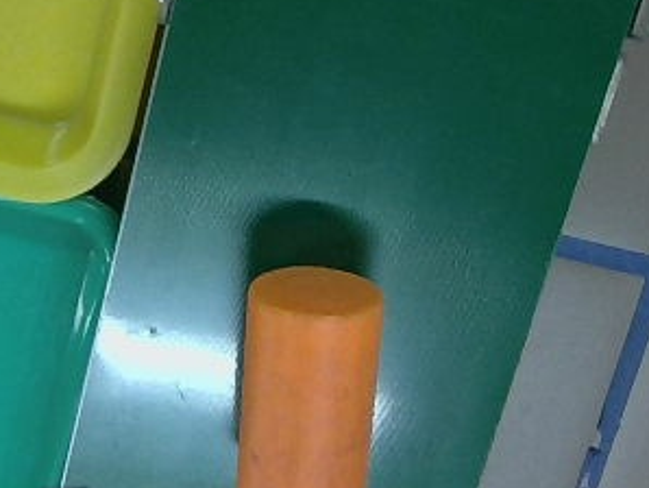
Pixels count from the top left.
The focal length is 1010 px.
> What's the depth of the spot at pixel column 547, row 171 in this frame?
Around 35.0 cm.
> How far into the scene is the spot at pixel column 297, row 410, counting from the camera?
It's about 34.5 cm away.
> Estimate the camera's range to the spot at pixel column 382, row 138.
Its depth is about 34.6 cm.
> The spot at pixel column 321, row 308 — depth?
It's about 33.7 cm away.
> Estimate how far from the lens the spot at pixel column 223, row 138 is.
Depth: 34.4 cm.
